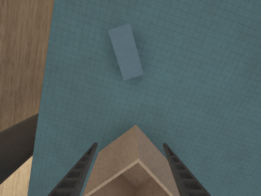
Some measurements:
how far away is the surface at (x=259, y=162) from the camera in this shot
23.3 cm
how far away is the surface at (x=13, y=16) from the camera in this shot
44.5 cm
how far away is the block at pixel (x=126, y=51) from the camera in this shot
16.2 cm
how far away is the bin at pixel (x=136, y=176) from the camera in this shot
23.9 cm
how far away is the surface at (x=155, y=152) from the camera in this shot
19.9 cm
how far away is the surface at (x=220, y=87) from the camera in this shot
19.9 cm
